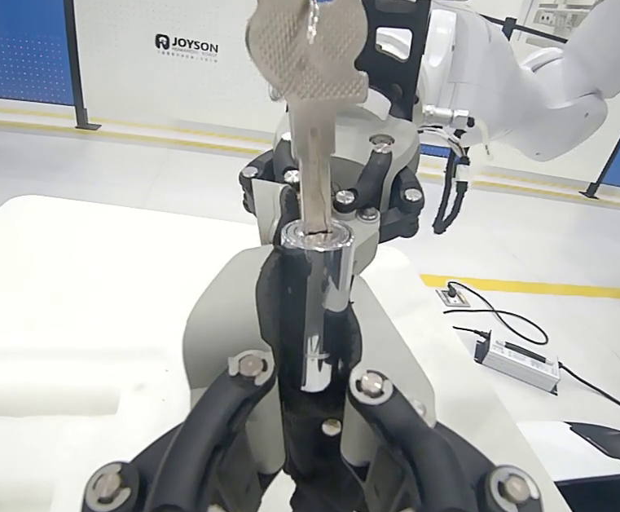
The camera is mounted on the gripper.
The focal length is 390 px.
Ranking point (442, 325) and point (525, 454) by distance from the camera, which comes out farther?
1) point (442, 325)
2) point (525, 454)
1) point (442, 325)
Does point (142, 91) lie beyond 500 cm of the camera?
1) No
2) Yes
1) No
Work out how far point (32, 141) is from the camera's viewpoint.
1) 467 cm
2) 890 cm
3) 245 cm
3) 245 cm
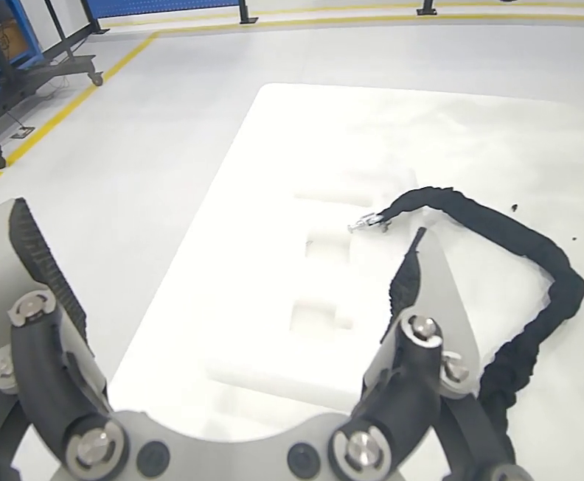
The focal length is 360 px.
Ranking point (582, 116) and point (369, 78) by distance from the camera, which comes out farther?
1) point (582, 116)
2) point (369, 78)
2) point (369, 78)
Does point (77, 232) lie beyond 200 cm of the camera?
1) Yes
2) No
2) No
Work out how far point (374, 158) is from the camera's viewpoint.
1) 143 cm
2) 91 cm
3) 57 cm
3) 57 cm
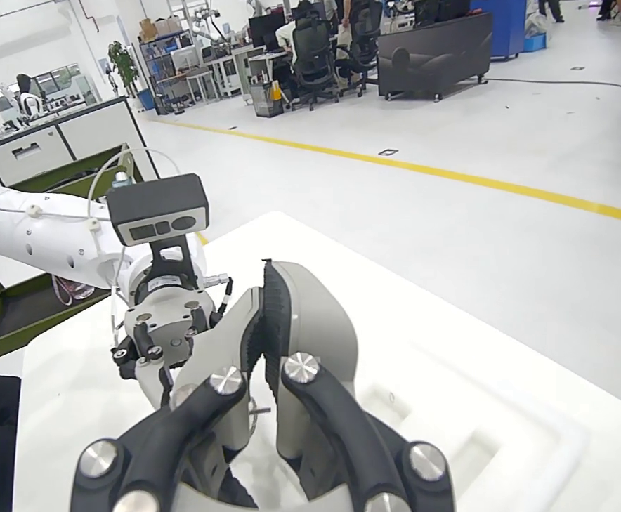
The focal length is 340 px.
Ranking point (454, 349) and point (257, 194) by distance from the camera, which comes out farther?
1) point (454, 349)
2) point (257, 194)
2) point (257, 194)
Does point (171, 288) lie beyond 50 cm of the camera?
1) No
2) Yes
1) No
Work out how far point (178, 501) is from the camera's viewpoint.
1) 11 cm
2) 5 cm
2) 5 cm
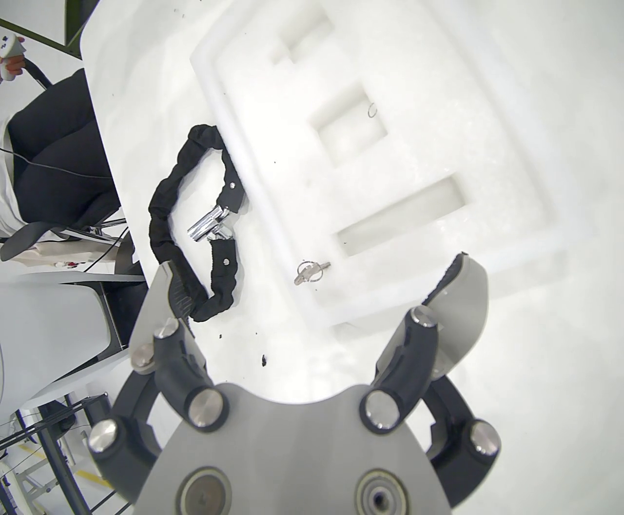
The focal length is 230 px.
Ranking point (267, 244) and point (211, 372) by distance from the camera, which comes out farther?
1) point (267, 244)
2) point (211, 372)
2) point (211, 372)
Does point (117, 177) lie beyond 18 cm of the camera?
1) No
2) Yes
2) Yes
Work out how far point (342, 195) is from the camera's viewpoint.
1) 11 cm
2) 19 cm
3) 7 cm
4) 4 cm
2) 19 cm
